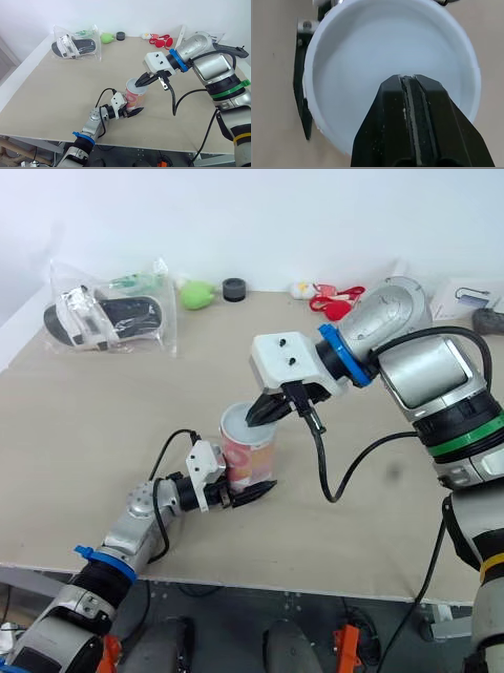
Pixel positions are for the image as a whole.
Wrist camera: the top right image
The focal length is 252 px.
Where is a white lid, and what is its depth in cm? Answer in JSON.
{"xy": [392, 64], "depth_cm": 10.7}
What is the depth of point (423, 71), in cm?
10.7
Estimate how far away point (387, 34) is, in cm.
10.5
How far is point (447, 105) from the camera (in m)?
0.069
